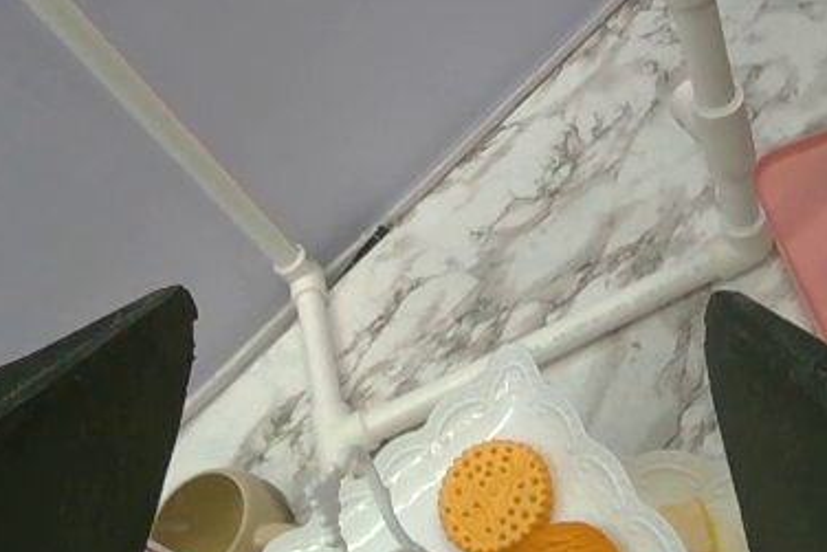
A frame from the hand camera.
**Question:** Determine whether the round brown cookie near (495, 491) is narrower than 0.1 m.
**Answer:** yes

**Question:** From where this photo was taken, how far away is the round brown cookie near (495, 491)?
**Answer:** Somewhere near 34.4 cm.

